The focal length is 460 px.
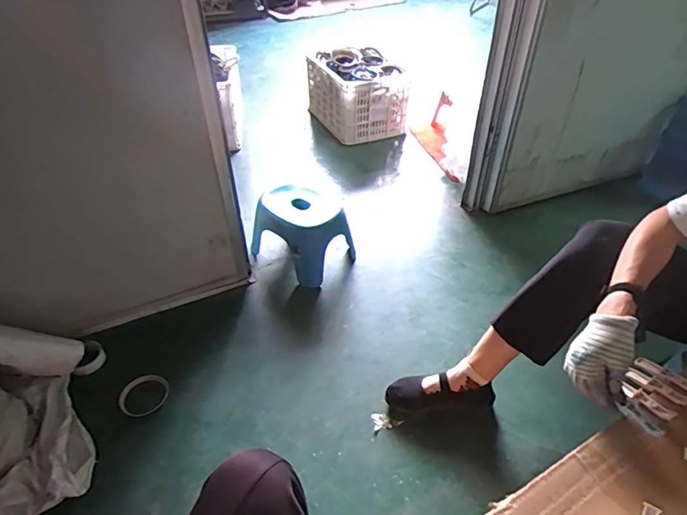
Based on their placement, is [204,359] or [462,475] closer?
[462,475]

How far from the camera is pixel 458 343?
1.16 m

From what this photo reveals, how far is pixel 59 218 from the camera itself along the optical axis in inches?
39.19

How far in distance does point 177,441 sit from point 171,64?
77.8cm

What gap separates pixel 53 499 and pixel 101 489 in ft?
0.28

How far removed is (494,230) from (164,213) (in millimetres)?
974

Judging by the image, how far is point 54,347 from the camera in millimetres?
1041

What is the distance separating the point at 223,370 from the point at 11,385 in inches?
18.66

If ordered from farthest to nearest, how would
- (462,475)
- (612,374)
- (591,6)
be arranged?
(591,6), (462,475), (612,374)

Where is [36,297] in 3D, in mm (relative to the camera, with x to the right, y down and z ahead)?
(-786, 102, 1193)

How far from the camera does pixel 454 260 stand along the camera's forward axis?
1.39 m

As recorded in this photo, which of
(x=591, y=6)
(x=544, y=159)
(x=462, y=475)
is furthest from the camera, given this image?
(x=544, y=159)

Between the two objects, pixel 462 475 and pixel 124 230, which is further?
pixel 124 230

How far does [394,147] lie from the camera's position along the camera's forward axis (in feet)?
5.78

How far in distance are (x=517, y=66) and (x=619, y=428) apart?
37.12 inches

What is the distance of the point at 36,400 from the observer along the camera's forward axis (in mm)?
1075

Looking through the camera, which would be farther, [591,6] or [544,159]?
[544,159]

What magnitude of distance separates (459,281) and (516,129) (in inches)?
18.52

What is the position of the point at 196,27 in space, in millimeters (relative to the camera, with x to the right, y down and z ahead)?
(-245, -384, 776)

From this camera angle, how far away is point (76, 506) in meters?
0.95

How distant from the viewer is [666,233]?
0.77m

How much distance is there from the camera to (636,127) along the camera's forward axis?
1546 mm

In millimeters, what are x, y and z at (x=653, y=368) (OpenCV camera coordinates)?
(503, 181, 747)
